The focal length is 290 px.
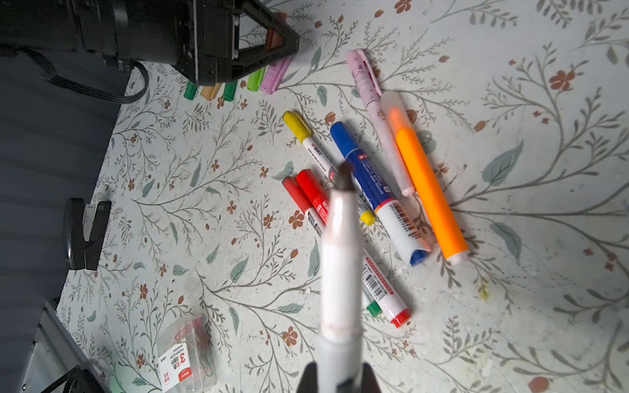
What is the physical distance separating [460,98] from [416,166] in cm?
5.9

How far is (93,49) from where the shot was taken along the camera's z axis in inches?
7.88

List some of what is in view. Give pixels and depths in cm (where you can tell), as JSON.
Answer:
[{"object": "small clear box", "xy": [184, 357]}, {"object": "white pen", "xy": [340, 275], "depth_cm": 5.9}]

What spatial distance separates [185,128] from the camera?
419mm

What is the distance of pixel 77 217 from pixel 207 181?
10.05 inches

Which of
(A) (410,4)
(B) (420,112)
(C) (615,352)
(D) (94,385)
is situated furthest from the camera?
(D) (94,385)

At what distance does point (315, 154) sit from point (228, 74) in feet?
0.29

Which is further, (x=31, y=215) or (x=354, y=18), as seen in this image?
(x=31, y=215)

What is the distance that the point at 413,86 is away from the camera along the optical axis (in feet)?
0.76

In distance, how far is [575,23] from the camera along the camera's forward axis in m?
0.18

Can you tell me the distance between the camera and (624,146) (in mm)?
148

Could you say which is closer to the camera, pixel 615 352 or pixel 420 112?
pixel 615 352

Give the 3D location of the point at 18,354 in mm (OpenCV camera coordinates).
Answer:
(-531, 270, 562)

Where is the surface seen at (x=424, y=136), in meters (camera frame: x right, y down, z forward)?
(0.084, -0.043, 0.217)

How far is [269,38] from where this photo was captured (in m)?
0.27

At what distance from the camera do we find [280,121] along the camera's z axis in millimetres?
315

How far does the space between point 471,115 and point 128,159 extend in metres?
0.50

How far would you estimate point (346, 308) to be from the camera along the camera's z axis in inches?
2.34
